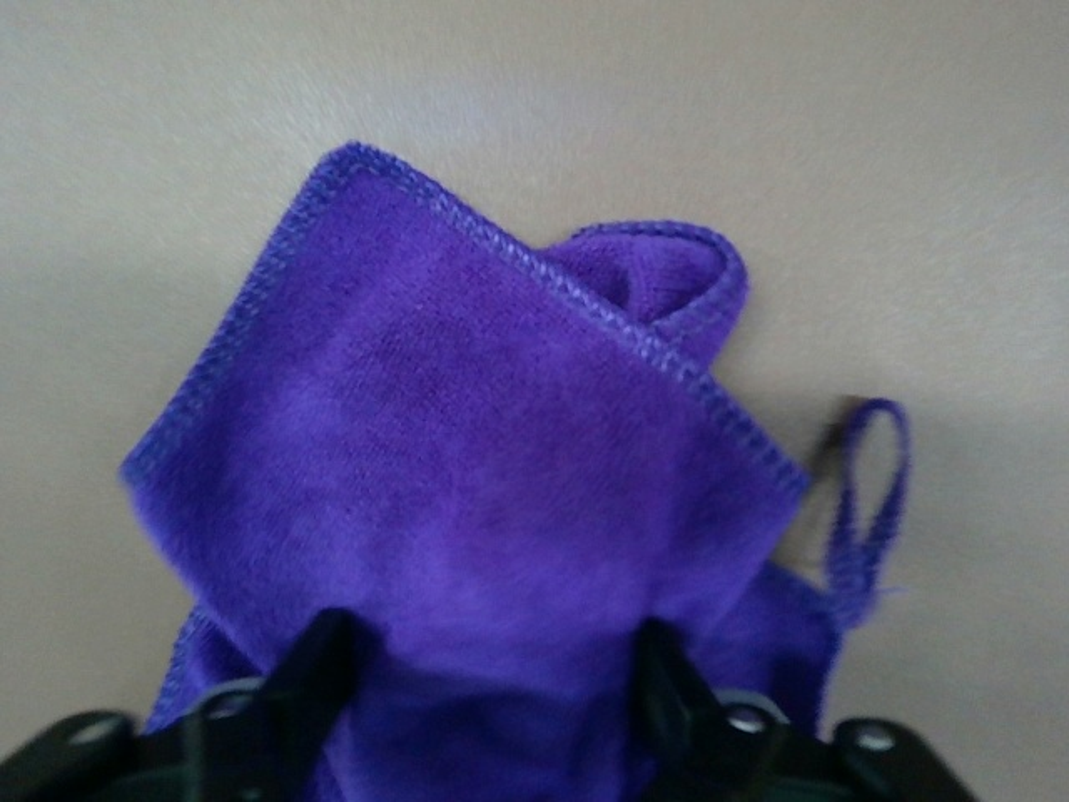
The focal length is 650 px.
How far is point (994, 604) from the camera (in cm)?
14.5
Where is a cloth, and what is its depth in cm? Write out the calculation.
Pixel: (485, 451)
Edges: (150, 428), (871, 602)
Span in pixels = sqrt((871 - 150)^2 + (602 - 428)^2) = 742 px
Actual span ≈ 15.9 cm
Depth = focal length * actual span / span in pixels = 650 * 15.9 / 742 = 13.9 cm
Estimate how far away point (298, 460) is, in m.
0.135
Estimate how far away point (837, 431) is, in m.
0.141
